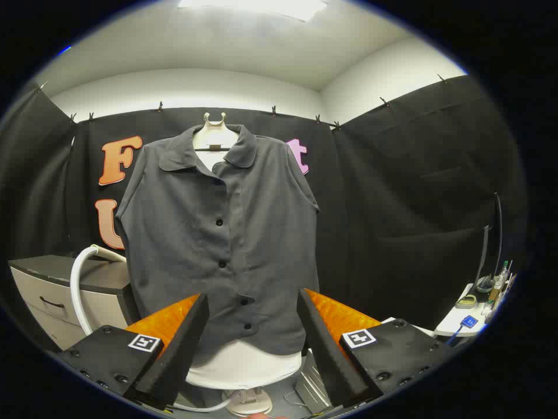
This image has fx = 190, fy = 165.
- What depth does the camera see the spot at pixel <286, 98> at? Tell me briefly.
- Depth: 1.63 meters.
- Estimate the distance between the camera and the spot at pixel <130, 284>. Tell me briefly.
- That's 0.31 meters.
- So how far away from us is the spot at pixel <192, 241> in this picture? Tell me briefly.
- It's 0.35 meters away.
